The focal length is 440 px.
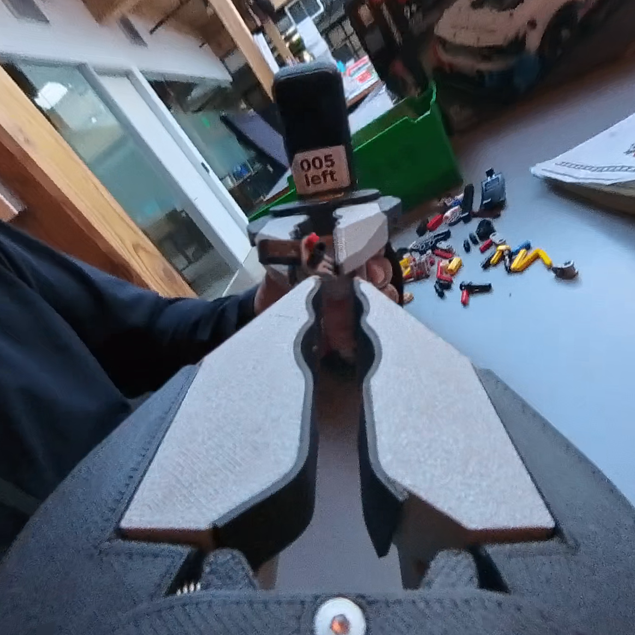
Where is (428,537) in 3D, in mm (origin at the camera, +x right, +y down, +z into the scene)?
(17, 34, 66)

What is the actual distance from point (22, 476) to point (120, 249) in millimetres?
803

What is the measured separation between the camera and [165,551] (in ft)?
0.202

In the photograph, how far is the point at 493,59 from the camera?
0.640m

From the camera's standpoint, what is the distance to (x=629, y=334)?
8.24 inches

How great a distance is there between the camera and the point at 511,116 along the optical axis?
2.146 ft

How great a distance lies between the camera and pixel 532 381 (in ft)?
0.731

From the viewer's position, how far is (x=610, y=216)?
298mm

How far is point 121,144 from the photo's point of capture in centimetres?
435.9

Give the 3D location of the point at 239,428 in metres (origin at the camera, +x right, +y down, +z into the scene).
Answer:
(-0.014, 0.020, 0.081)

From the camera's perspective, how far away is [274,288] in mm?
298

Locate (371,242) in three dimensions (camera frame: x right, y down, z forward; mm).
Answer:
(25, -34, 198)

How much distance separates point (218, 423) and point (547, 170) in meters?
0.396

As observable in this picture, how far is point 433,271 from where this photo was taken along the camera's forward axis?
1.287 ft
